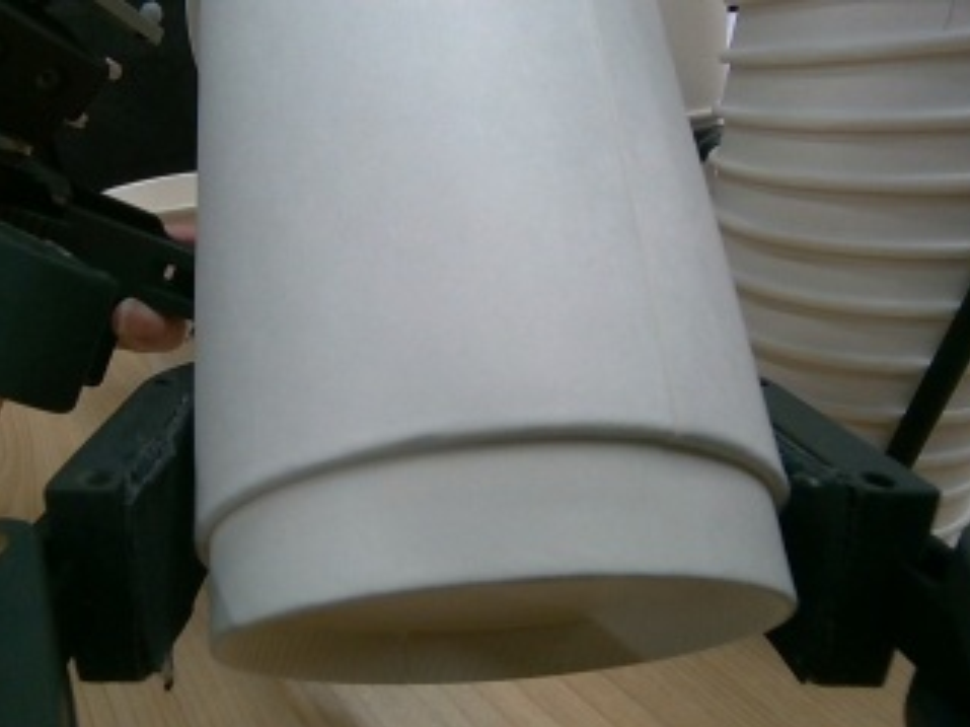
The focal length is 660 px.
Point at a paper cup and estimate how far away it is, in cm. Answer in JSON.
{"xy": [472, 488], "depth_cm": 5.6}
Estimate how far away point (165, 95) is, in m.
1.12
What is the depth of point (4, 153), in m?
0.17
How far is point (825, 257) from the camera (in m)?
0.16
